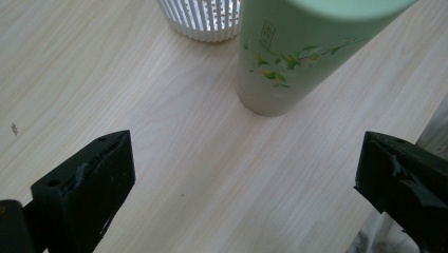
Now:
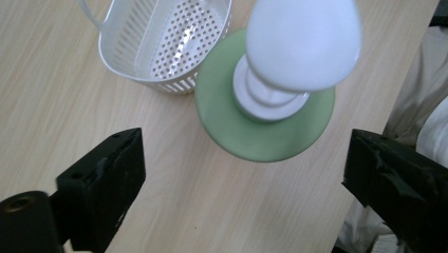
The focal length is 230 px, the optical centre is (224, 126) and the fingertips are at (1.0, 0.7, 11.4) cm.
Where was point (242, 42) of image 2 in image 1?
out of view
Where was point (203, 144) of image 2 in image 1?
[214, 101]
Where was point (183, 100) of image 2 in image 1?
[204, 49]
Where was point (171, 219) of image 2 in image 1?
[156, 179]
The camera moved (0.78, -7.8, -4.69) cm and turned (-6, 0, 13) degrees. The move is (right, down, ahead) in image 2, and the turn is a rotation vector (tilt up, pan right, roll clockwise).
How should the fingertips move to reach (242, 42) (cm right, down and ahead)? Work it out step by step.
Same point in image 1: out of view, so can't triangulate
Estimated depth ≈ 12.7 cm
Right of the camera = (x − centre x) × depth ÷ focal length = (242 − 224) × 12.7 ÷ 230 = 1.0 cm
Down from the camera = (y − centre y) × depth ÷ focal length = (42 − 126) × 12.7 ÷ 230 = -4.6 cm
From the fingertips = (right, down, depth) − fingertips = (1.0, -4.6, 12.7) − (1.0, 0.7, 11.4) = (0.0, -5.3, 1.3) cm
Between the fingers? no
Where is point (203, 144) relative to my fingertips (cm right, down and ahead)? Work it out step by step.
Same point in image 1: (214, 101)
Lens distortion: small
With the camera's turn undone = (214, 101) rotated by (6, 0, -13) degrees = (206, 79)
Parallax in y = 79 − 144 = -65 px
Pixels from centre = 79 − 126 = -47 px
Depth = (focal length × move down − pixels from centre × move ahead) ÷ parallax = (230 × (-7.8) − (-47) × (-4.69)) ÷ (-65) = (-1794 − 220.43) ÷ (-65) = -2014.43 ÷ (-65) = 31.0 cm
Right of the camera = (x − centre x) × depth ÷ focal length = (203 − 224) × 31.0 ÷ 230 = -2.8 cm
Down from the camera = (y − centre y) × depth ÷ focal length = (144 − 126) × 31.0 ÷ 230 = 2.4 cm
From the fingertips = (right, down, depth) − fingertips = (-2.8, 2.4, 31.0) − (1.0, 0.7, 11.4) = (-3.8, 1.7, 19.6) cm
Between the fingers? no
